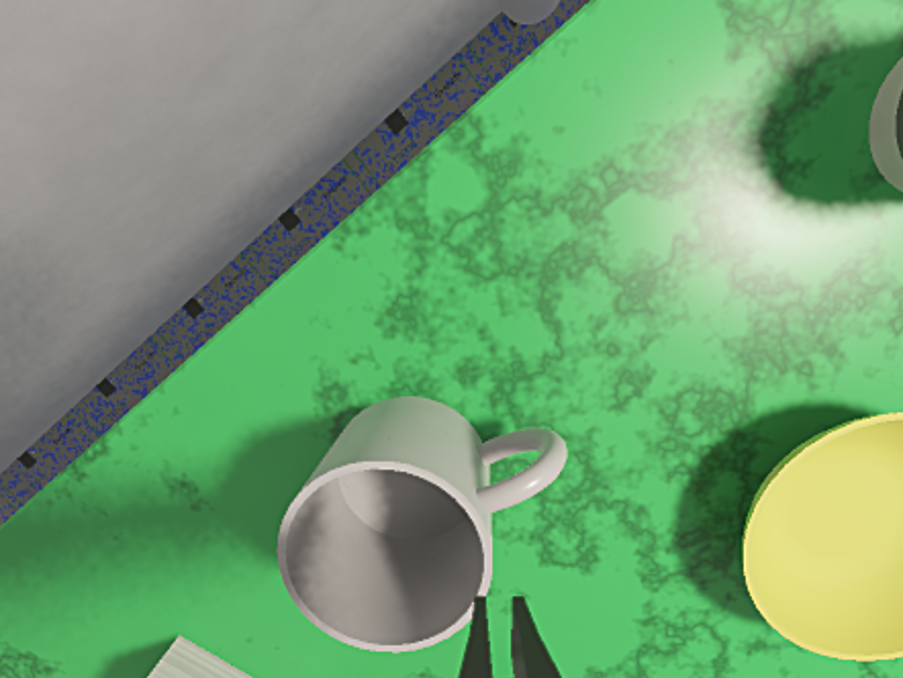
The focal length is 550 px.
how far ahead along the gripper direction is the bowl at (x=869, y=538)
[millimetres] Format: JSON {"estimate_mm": 129}
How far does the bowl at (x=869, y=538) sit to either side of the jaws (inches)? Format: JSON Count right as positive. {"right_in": 7.5}
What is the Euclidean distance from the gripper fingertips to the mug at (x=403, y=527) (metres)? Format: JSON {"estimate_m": 0.151}
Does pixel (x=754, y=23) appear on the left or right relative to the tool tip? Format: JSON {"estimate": "right"}
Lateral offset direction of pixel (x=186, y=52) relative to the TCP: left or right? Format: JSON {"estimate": "left"}
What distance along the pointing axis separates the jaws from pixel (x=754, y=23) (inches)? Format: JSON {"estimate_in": 5.0}
